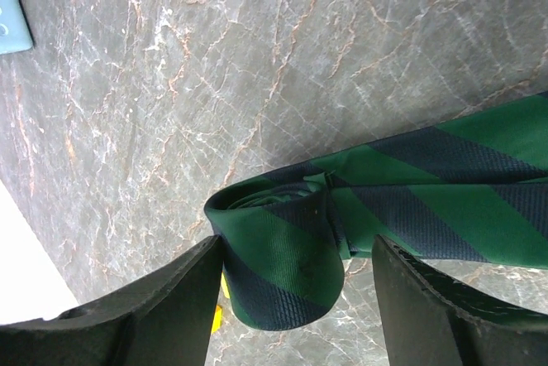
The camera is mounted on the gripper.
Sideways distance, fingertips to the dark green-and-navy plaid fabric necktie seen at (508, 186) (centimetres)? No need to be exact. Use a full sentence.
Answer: The sideways correction needed to align the end effector with the dark green-and-navy plaid fabric necktie seen at (508, 186) is 8 centimetres to the right.
